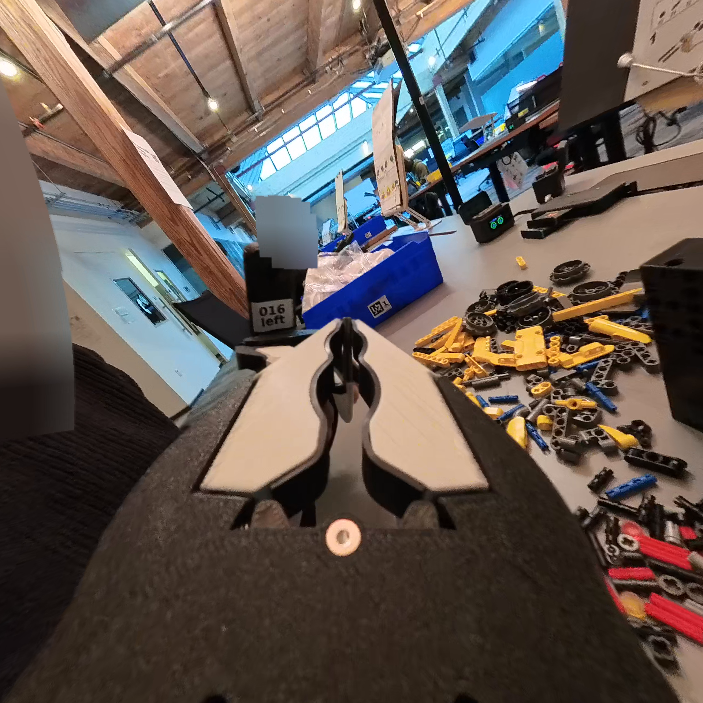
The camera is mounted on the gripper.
Please report the distance between the lens and the surface at (376, 2). It's 1301 mm away.
What distance separates the surface at (546, 387) from the camera? Maybe 234 mm.
what is distance of the surface at (638, 349) to the camera 221 mm or so.
Tell me how far into the scene the surface at (630, 197) sits, measured from the camera. That's 442 mm.
Could you estimate how much farther the surface at (79, 534) is from the camera than the surface at (102, 577)? by 141 mm
More than 82 mm between the camera and the surface at (187, 624)? (yes/no) no
Distance between the surface at (638, 349) and the surface at (187, 624) please Approximately 300 mm.
